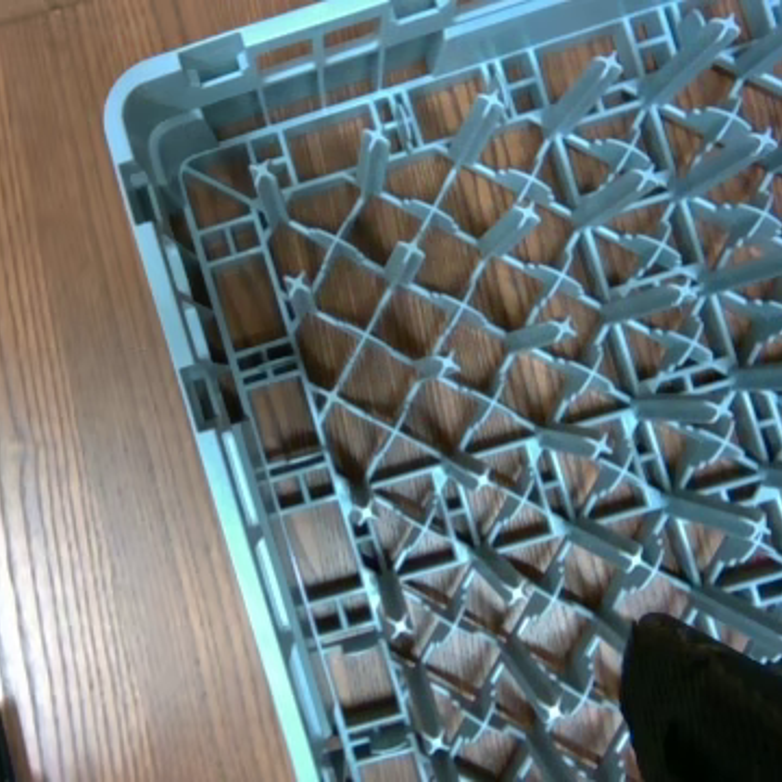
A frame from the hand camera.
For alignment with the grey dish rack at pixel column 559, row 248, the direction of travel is right.
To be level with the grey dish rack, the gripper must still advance 31 cm.
